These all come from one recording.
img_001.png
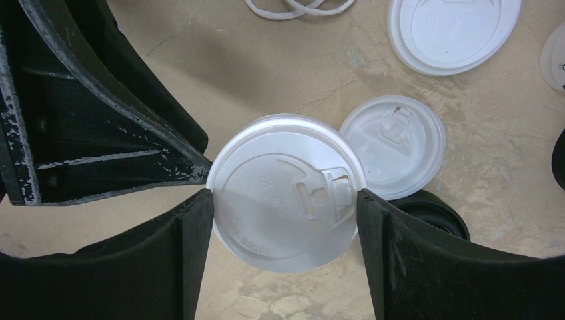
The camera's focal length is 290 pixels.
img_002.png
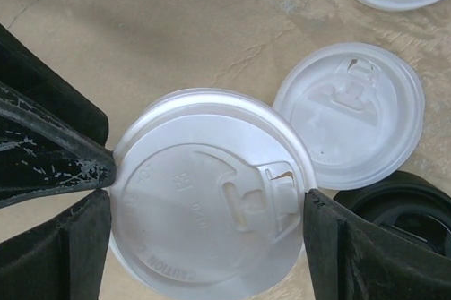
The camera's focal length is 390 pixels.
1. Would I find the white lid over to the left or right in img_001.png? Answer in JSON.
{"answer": "right"}
